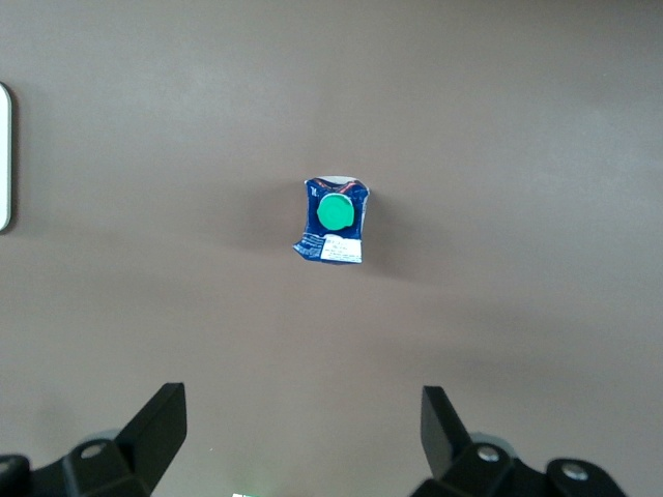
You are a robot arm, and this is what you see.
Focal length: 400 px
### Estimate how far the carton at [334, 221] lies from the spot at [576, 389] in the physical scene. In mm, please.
480 mm

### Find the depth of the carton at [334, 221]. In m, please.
0.369 m

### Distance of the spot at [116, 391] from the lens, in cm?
62.7 cm

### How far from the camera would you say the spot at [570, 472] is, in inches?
3.7 in

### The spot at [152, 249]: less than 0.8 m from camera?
Yes

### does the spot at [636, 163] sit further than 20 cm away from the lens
Yes

